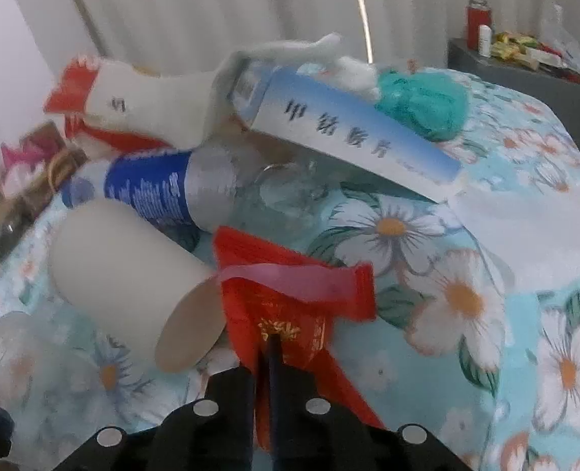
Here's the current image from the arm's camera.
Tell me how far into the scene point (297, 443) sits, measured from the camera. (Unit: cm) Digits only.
6.2
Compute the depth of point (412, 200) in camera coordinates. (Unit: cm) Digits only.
18.8
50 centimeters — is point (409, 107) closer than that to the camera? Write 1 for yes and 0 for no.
1
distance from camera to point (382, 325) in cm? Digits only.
13.7
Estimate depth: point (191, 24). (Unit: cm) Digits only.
92.8
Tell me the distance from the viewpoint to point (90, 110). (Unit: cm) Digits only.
15.2
